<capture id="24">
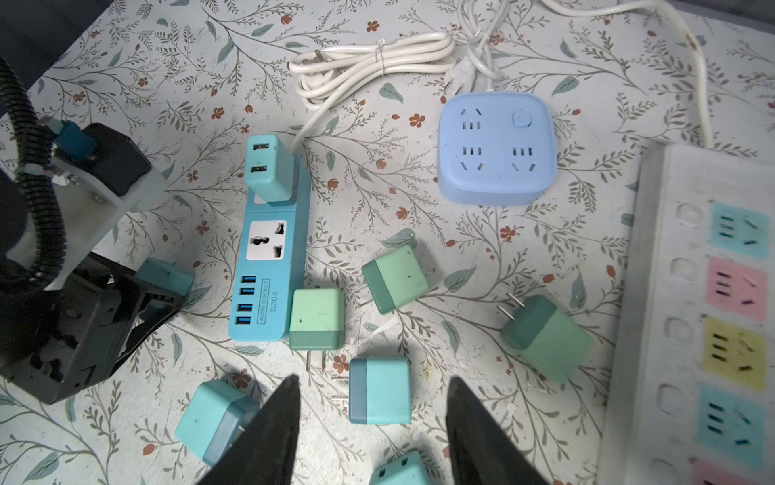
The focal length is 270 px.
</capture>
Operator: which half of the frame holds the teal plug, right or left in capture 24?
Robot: right
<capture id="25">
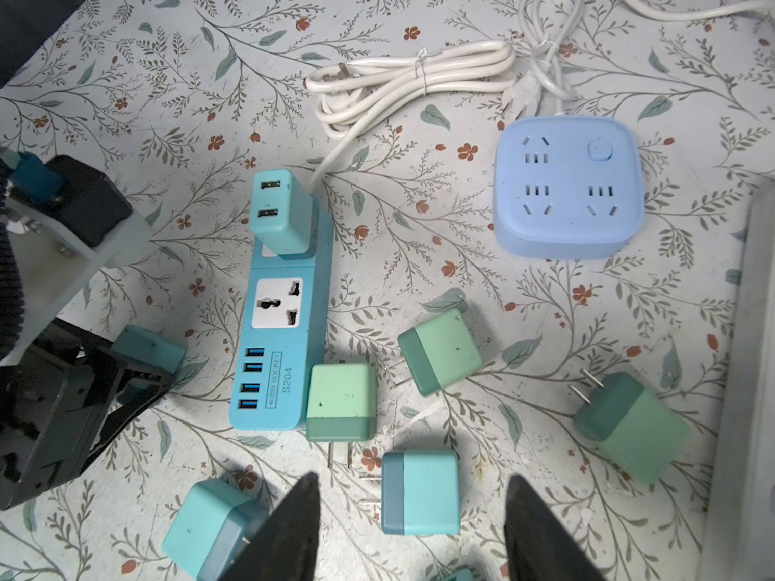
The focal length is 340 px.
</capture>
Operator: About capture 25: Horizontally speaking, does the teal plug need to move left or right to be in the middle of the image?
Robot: left
